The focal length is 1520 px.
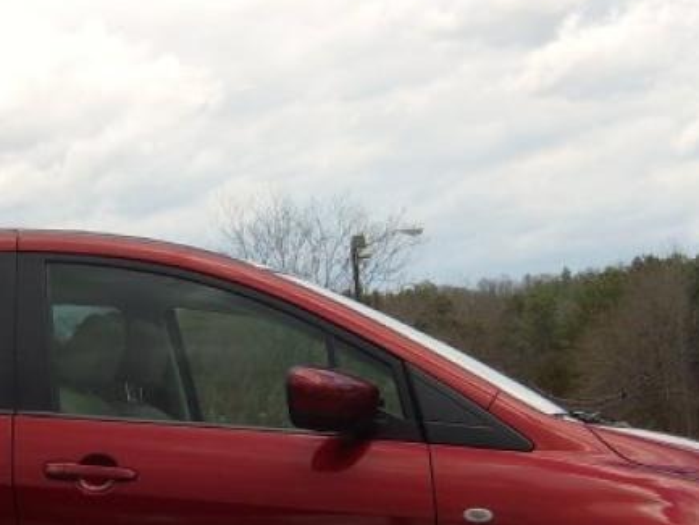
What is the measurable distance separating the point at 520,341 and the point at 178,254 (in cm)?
6223

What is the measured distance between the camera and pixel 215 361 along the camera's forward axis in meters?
4.43

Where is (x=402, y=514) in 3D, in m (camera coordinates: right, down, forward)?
(0.14, 0.68, 4.14)

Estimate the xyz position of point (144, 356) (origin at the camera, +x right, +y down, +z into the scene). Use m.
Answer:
(-0.60, 0.27, 4.42)

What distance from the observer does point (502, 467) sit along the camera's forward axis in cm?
421

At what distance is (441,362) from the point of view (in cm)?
444

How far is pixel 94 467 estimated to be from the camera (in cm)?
419

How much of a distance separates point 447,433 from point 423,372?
205 millimetres

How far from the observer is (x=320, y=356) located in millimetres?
4420

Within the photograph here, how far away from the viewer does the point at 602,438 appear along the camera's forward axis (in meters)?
4.35

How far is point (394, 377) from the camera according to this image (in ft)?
14.4

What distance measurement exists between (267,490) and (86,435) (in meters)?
0.55

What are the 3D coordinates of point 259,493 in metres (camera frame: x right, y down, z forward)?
(-0.25, 0.63, 4.15)

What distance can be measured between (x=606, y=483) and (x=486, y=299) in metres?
55.4

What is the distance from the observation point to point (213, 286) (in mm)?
4496

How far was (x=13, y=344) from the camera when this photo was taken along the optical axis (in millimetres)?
4415

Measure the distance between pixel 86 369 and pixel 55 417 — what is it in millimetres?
182

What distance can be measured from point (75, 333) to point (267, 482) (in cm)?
76
